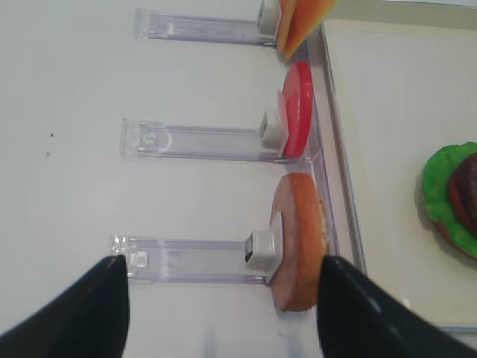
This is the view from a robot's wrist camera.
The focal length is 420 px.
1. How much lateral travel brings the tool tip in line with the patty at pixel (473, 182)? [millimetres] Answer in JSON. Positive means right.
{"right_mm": 208}
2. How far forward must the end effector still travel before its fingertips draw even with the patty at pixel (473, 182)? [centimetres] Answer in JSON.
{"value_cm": 21.9}
